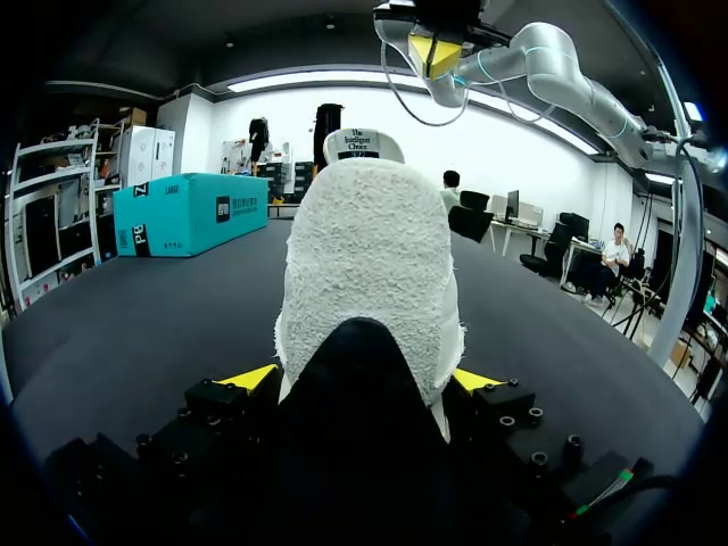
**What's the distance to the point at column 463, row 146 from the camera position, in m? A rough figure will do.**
approximately 2.8 m

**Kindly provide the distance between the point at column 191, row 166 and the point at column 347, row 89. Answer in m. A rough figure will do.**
approximately 2.4 m

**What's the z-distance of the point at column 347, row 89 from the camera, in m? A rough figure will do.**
approximately 2.6 m

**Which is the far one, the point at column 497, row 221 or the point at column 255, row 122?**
the point at column 497, row 221

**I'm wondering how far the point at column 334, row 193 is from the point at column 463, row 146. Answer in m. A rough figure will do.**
approximately 3.5 m

